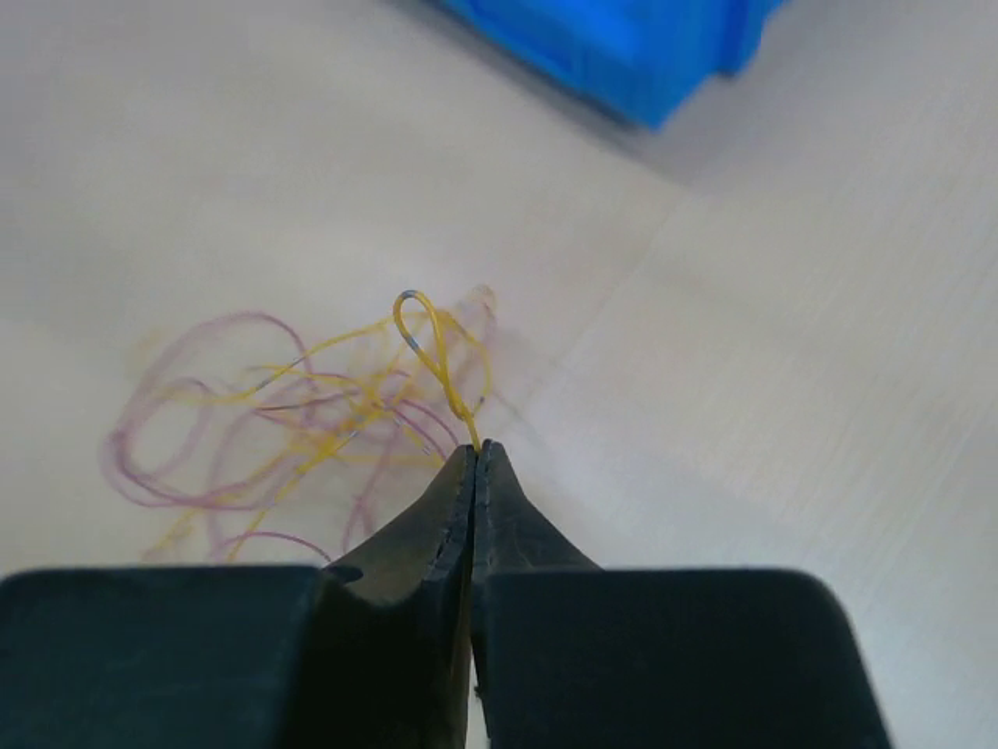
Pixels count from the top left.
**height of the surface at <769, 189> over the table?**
0.0cm

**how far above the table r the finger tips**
9.4cm

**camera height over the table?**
23.9cm

